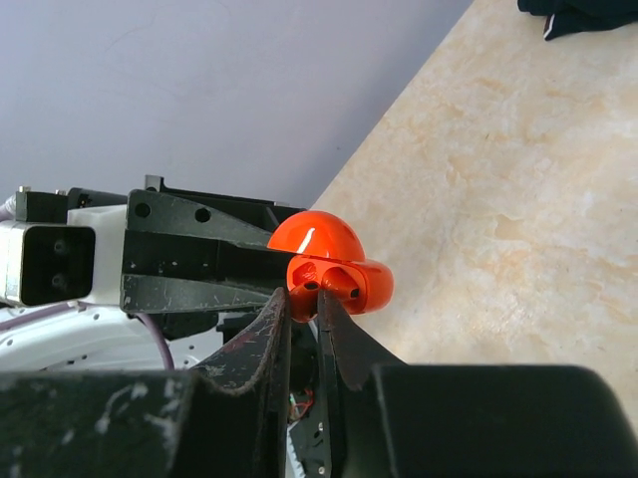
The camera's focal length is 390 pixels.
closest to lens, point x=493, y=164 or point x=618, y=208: Point x=618, y=208.
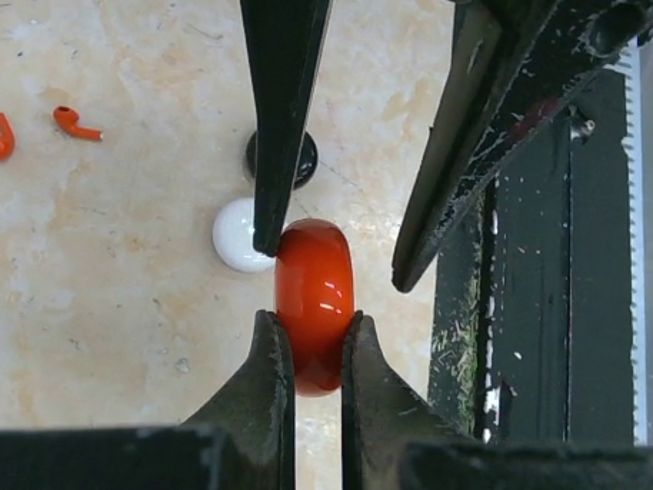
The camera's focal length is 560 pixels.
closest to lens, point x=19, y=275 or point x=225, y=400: Point x=225, y=400.
